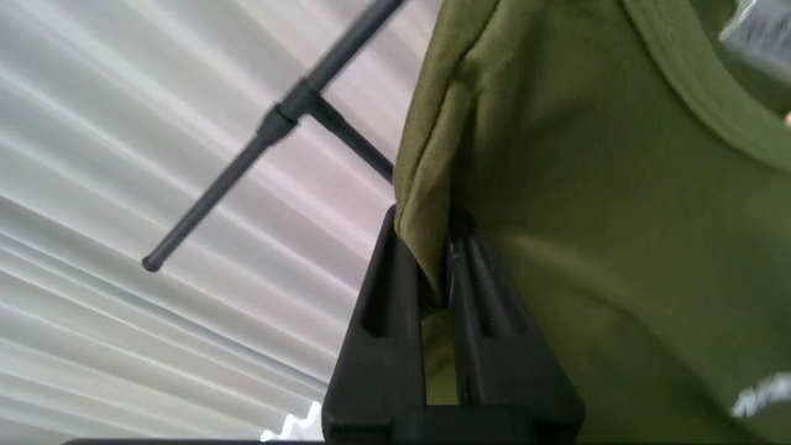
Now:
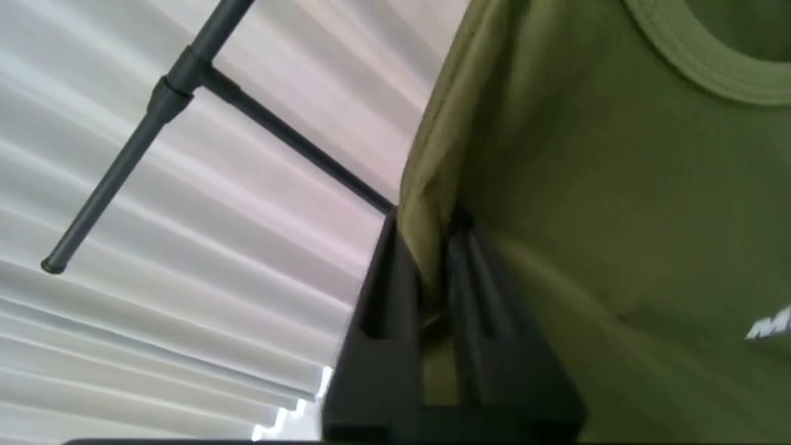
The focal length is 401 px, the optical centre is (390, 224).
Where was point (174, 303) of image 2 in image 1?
[235, 292]
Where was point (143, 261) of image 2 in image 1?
[211, 250]
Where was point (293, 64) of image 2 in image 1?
[369, 74]
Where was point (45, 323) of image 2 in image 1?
[121, 298]
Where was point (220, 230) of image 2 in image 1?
[284, 227]
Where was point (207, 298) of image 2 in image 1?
[264, 290]
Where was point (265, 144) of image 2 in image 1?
[334, 149]
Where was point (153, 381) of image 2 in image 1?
[208, 361]
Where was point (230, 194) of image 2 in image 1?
[296, 194]
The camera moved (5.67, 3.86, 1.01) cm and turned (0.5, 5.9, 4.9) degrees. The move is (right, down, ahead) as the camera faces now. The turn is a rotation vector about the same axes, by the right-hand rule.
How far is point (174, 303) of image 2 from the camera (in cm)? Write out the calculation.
Match in image 1: (235, 292)
Lens distortion: small
Corrected for the turn = (235, 292) rotated by (-0.5, -5.9, -4.9) degrees = (192, 314)
Parallax in x = 192 − 174 = 18 px
Pixels from centre = 192 − 390 = -198 px
Depth = (focal length × move right − pixels from centre × move ahead) / parallax = (401 × 5.67 − (-198) × 1.01) / 18 = (2273.67 − (-199.98)) / 18 = 2473.65 / 18 = 137.4 cm
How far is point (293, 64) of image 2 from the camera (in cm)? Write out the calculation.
Match in image 1: (369, 74)
Lens distortion: small
Corrected for the turn = (369, 74) rotated by (-0.5, -5.9, -4.9) degrees = (315, 80)
Parallax in x = 315 − 293 = 22 px
Pixels from centre = 315 − 390 = -75 px
Depth = (focal length × move right − pixels from centre × move ahead) / parallax = (401 × 5.67 − (-75) × 1.01) / 22 = (2273.67 − (-75.75)) / 22 = 2349.42 / 22 = 106.8 cm
